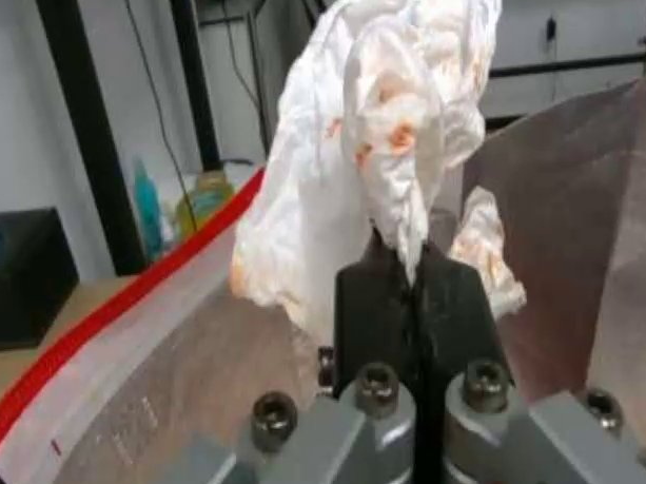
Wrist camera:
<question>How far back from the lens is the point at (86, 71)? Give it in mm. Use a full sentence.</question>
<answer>The camera sees the point at (86, 71) at a depth of 822 millimeters.</answer>
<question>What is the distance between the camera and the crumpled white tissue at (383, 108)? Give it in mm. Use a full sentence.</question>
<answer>Along the camera's viewing axis, the crumpled white tissue at (383, 108) is 129 millimeters out.</answer>
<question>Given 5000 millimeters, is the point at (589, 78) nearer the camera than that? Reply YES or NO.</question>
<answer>YES</answer>
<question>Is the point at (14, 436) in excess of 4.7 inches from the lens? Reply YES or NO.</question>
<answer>YES</answer>
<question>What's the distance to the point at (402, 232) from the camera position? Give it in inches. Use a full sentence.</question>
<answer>The estimated depth of the point at (402, 232) from the camera is 5.2 inches.</answer>
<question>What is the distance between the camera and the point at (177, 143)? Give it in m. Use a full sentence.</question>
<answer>The camera is separated from the point at (177, 143) by 1.360 meters.</answer>
